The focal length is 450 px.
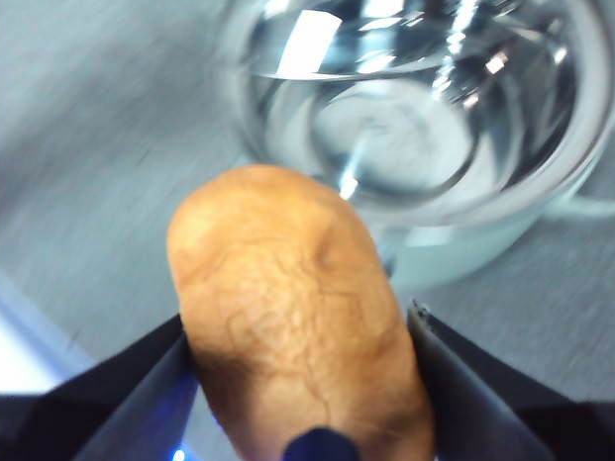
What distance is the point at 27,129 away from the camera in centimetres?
42.2

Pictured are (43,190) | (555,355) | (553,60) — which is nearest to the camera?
(553,60)

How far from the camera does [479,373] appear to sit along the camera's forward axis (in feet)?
0.301

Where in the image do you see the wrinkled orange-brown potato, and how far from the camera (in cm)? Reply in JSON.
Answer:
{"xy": [298, 338], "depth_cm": 8.7}

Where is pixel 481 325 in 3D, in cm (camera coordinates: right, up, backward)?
(13.3, -7.3, -34.0)

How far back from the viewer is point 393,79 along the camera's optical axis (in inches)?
14.54

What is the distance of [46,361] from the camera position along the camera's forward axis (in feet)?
1.166

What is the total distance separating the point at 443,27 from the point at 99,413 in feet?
1.159

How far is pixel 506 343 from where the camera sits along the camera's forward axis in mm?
335

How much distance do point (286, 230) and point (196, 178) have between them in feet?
1.042

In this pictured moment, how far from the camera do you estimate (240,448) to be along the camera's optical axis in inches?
3.74

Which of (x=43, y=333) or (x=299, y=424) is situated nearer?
(x=299, y=424)

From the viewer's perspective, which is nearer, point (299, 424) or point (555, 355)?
point (299, 424)

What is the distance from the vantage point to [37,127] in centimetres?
42.2

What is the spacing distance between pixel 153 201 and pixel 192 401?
0.302m

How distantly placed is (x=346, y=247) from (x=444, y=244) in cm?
15.9

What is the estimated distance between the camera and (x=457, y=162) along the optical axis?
35.0cm

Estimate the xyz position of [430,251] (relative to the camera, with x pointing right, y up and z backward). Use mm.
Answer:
(69, -12, -251)
